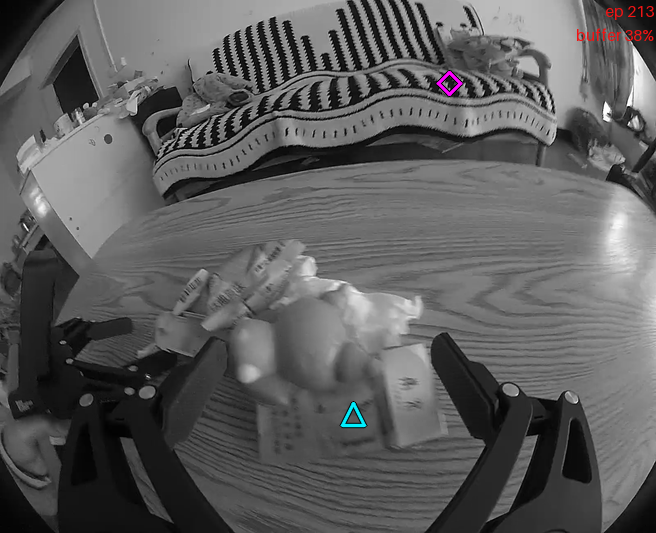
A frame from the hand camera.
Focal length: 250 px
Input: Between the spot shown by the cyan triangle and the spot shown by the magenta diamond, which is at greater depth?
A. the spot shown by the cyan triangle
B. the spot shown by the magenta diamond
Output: B
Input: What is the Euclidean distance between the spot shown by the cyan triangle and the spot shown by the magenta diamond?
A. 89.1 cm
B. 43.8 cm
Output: A
